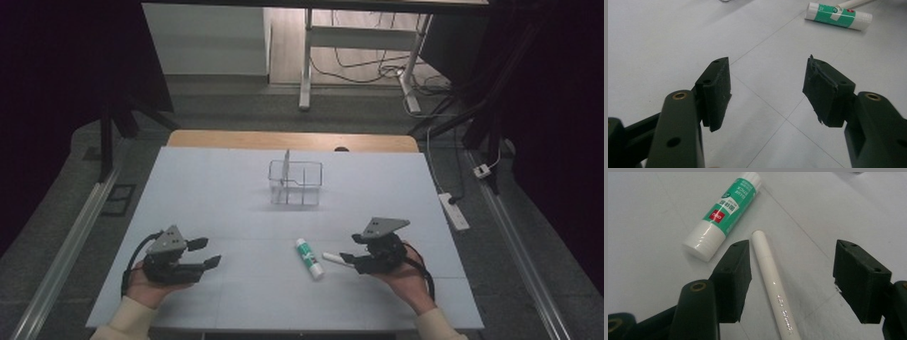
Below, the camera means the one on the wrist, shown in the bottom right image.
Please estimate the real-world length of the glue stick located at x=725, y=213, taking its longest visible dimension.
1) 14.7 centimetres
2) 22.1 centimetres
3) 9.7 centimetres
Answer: 3)
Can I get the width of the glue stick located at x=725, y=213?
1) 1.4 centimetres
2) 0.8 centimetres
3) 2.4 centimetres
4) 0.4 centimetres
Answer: 3)
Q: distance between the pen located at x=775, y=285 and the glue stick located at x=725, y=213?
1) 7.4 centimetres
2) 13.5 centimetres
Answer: 1)
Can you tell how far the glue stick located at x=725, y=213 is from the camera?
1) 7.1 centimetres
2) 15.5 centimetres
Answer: 2)
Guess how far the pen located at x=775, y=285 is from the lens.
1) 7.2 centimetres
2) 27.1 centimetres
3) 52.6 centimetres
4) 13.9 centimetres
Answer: 4)
